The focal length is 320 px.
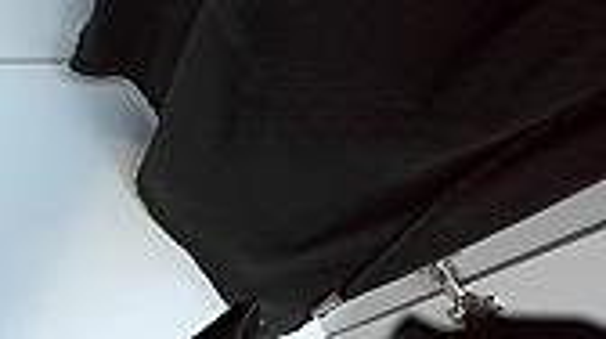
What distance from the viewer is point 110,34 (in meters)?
0.332

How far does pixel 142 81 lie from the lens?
384mm

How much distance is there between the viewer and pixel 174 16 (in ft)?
1.039

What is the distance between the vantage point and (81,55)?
342mm

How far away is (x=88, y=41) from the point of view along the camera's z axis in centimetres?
33.3

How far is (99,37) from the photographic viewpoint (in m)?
0.331

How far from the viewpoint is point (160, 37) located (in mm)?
339

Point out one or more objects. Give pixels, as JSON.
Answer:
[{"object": "metal door hinge", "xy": [459, 293]}, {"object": "black garment", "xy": [344, 135]}]

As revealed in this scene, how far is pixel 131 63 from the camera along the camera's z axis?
36.6 cm
